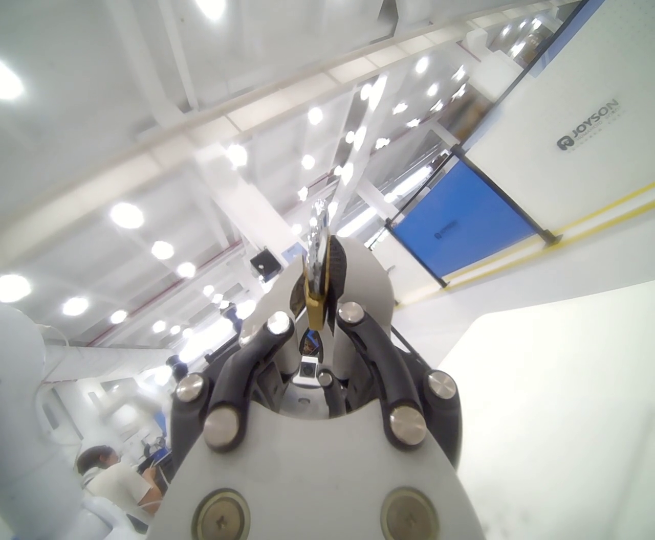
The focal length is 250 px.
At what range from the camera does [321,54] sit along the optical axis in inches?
168.67

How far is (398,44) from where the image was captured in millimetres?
4860

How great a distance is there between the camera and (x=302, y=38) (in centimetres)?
386.7

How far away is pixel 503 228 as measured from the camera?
2284 mm

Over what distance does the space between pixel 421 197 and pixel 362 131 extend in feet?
12.214

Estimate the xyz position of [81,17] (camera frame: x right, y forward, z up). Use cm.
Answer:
(-248.3, 212.9, 249.8)

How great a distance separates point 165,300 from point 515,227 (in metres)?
6.905

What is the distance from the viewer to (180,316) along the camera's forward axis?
265.25 inches

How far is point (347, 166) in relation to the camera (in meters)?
6.280

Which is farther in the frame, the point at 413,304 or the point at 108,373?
the point at 108,373

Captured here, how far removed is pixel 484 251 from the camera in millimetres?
2603

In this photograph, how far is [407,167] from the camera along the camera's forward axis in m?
7.594

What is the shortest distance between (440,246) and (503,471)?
3.025 meters

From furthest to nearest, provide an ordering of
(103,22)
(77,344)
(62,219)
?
(77,344)
(62,219)
(103,22)

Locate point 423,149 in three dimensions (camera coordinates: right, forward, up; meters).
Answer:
(3.052, 7.381, 3.399)

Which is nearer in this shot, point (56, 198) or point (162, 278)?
point (56, 198)

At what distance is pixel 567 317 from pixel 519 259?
2.283 metres

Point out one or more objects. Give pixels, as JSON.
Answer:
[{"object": "silver shackle", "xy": [318, 230]}, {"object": "small brass padlock", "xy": [315, 305]}]
